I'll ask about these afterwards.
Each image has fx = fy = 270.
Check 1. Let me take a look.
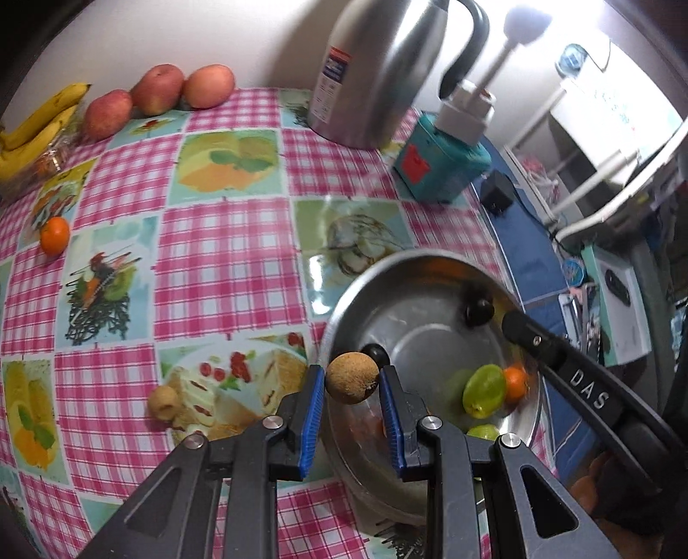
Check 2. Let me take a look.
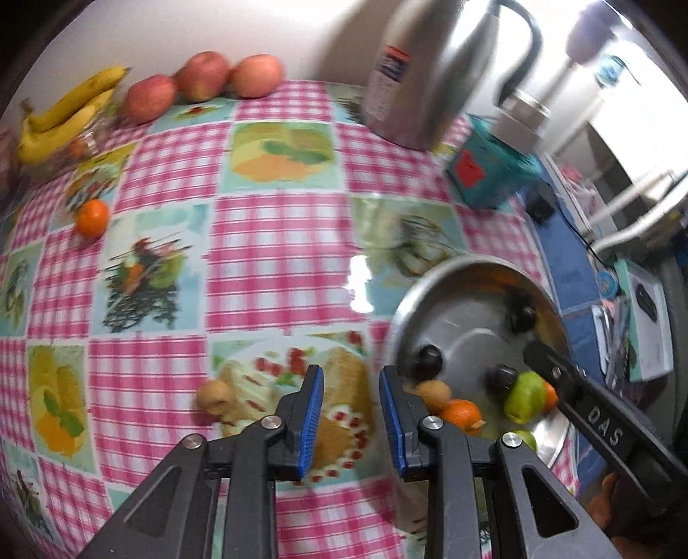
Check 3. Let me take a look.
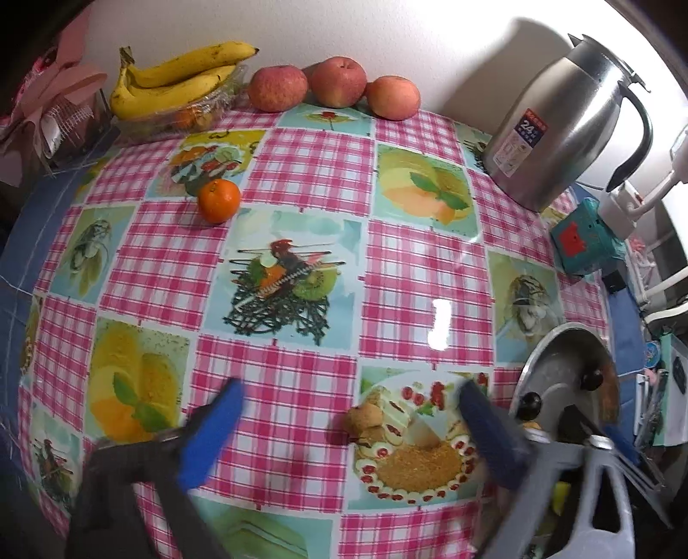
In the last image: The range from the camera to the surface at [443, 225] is 243 mm.
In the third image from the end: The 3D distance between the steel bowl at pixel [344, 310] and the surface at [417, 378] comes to 92 mm.
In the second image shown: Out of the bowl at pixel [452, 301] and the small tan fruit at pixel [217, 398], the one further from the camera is the bowl.
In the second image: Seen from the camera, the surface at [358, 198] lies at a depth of 236 mm.
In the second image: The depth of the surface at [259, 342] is 180 mm.
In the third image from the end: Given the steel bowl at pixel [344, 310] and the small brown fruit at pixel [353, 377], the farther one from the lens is the steel bowl.
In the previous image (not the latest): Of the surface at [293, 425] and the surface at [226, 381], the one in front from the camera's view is the surface at [293, 425].
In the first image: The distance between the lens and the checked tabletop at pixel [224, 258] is 195 mm.
